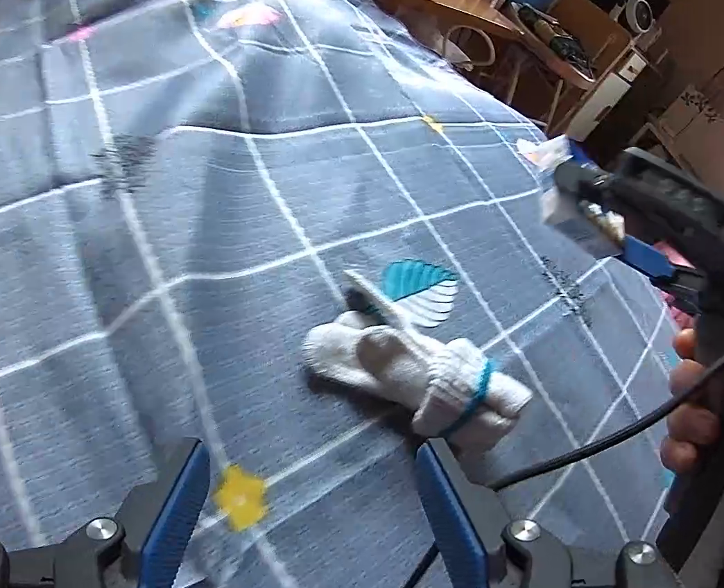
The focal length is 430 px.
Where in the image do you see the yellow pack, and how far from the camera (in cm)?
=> can't see any yellow pack
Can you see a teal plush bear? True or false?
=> false
Find the bed quilt. Give the pixel, then the depth in cm.
=> column 114, row 209, 21.7 centimeters
